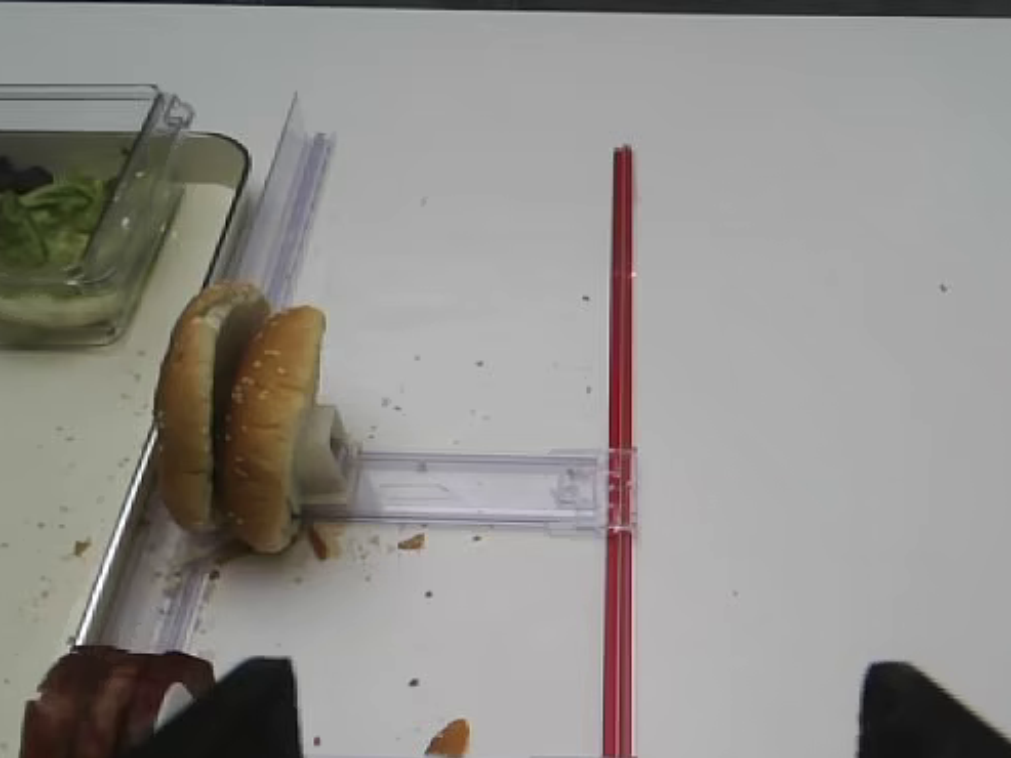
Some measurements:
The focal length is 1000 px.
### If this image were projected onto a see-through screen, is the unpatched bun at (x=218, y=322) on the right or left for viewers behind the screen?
Right

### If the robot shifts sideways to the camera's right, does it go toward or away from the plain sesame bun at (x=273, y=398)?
Away from

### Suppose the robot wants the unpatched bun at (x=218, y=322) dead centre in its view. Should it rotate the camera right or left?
Left

